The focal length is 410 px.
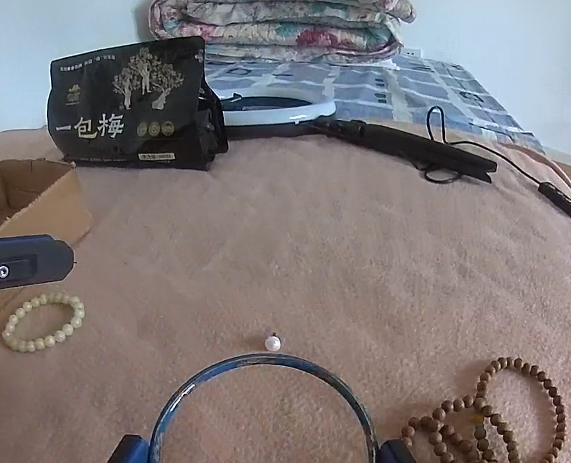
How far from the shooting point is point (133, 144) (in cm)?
45.0

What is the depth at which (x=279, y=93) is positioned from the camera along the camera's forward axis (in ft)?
2.27

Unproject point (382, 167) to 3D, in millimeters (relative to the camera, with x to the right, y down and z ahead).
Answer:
(109, -76, 450)

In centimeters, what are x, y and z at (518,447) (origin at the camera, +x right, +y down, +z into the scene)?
(12.7, 10.4, 16.6)

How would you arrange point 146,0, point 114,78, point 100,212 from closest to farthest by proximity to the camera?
point 100,212, point 114,78, point 146,0

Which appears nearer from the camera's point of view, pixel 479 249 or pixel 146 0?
pixel 479 249

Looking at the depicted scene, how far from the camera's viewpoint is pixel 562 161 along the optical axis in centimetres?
150.3

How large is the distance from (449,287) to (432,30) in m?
1.48

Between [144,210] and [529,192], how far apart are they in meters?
0.43

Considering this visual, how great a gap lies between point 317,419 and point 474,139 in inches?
19.77

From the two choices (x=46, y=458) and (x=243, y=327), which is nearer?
(x=46, y=458)

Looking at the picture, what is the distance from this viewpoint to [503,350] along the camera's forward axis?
0.739ft

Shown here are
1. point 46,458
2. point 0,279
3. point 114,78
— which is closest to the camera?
point 0,279

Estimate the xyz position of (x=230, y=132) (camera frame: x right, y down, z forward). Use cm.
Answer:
(-6.8, -12.9, 51.0)

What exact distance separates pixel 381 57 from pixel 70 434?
1.18 meters

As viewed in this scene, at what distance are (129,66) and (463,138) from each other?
0.45 m

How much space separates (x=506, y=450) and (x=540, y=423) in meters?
0.04

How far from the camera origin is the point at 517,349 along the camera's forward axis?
0.23 m

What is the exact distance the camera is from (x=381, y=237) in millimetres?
327

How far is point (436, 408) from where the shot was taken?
0.19 m

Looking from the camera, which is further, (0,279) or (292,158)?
(292,158)

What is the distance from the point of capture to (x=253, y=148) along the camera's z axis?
49.5 cm

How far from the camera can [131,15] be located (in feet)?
3.48
